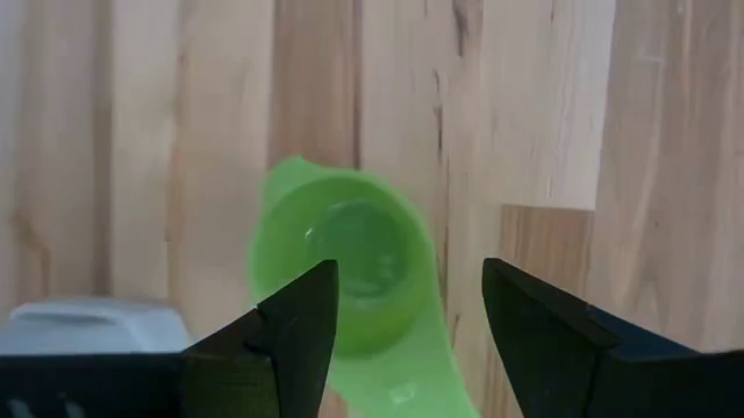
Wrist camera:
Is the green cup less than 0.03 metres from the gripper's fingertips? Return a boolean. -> false
